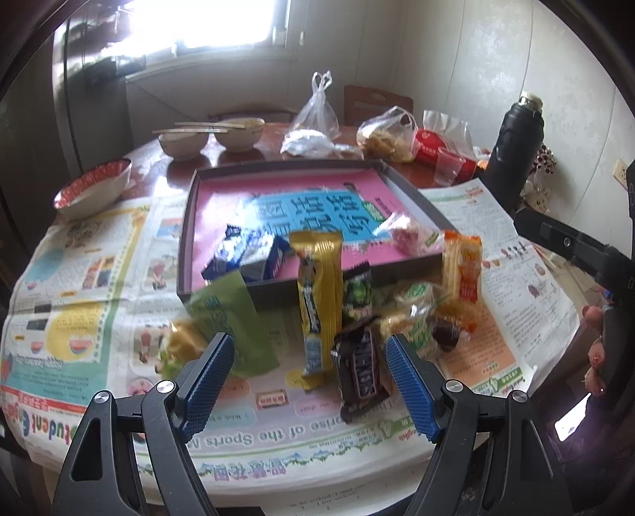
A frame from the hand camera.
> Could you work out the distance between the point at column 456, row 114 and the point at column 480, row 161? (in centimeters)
~55.6 cm
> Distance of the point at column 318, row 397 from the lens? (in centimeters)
~16.1 cm
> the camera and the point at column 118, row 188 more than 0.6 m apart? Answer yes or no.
no
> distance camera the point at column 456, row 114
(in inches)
~32.3 in
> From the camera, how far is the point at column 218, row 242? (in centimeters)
~24.4 cm
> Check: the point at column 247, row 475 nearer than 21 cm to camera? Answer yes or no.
yes
